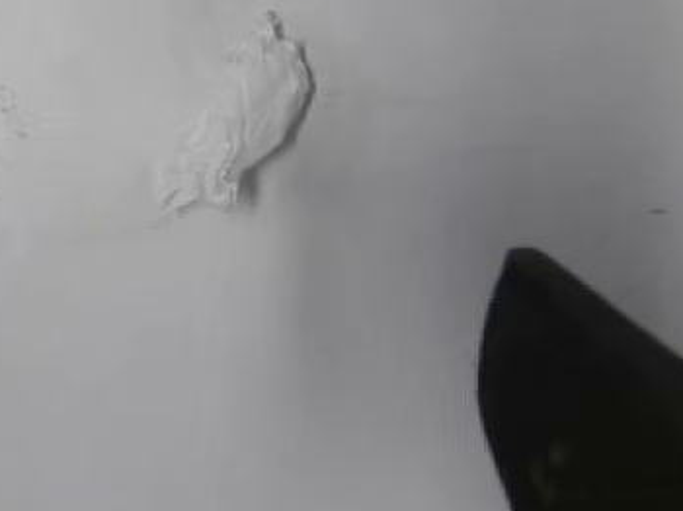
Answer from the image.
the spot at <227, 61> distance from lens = 0.32 m.
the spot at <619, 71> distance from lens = 0.34 m.
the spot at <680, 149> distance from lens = 0.35 m.
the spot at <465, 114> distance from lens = 0.34 m.
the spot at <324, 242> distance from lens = 0.34 m.
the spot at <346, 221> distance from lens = 0.34 m.
